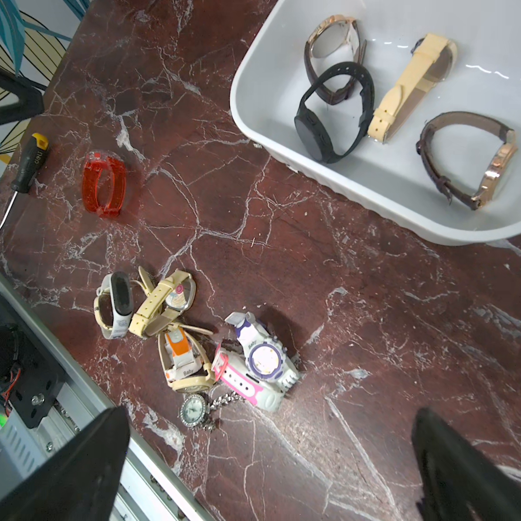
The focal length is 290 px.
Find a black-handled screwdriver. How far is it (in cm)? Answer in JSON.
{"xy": [34, 153], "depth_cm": 43.3}
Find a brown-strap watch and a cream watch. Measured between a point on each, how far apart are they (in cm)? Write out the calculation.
Brown-strap watch: pixel (450, 118), depth ~ 23.4 cm
Cream watch: pixel (435, 51), depth ~ 22.2 cm
Difference across the image ~ 4.7 cm
Depth difference = 23.4 - 22.2 = 1.2 cm
Total distance = sqrt(difference across the image**2 + depth difference**2) = sqrt(4.7**2 + 1.2**2) = 4.9 cm
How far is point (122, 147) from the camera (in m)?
0.393
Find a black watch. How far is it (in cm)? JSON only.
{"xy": [311, 129], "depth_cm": 24.4}
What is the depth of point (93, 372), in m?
0.339
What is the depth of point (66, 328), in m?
0.368
